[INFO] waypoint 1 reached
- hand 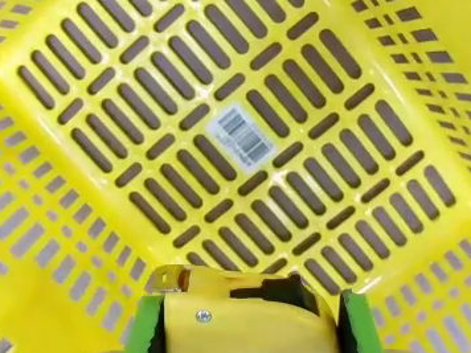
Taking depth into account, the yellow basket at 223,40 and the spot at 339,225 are 0.13 metres apart.
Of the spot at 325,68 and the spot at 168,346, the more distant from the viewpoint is the spot at 325,68.
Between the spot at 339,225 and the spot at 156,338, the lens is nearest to the spot at 156,338.
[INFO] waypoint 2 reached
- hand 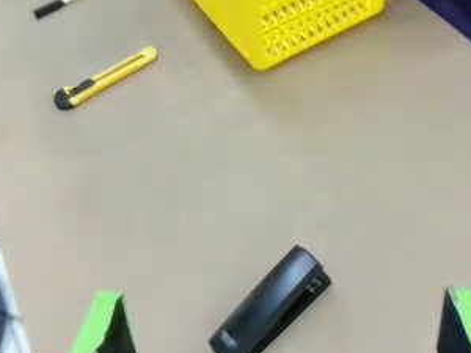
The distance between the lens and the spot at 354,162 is 0.57 metres.
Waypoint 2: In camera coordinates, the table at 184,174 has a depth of 0.60 metres.
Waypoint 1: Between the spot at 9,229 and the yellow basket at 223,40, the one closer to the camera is the spot at 9,229.
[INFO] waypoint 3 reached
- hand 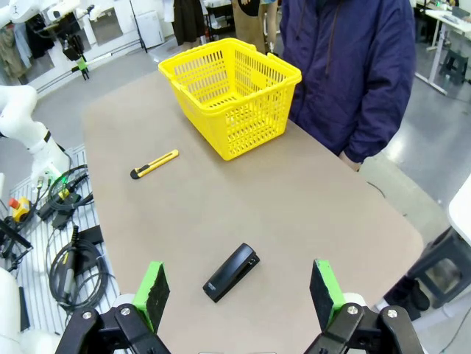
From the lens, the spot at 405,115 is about 2.10 metres away.
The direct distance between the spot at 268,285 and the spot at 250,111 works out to 0.36 metres.
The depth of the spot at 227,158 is 0.66 metres.
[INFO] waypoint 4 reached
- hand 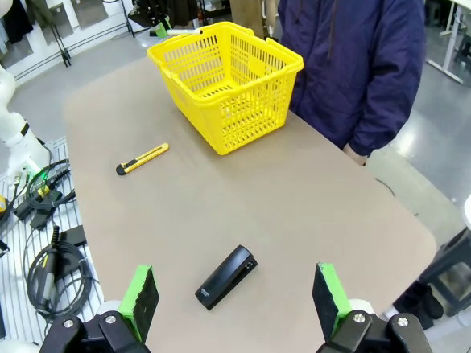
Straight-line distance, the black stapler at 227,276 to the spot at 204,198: 0.20 metres.
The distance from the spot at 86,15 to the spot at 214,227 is 4.12 metres.
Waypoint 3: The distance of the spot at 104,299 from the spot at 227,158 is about 0.50 metres.
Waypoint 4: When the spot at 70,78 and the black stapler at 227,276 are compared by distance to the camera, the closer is the black stapler at 227,276.
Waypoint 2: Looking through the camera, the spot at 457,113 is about 0.58 metres away.
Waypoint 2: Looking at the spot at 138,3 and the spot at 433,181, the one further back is the spot at 138,3.
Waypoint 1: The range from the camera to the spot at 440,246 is 0.29 metres.
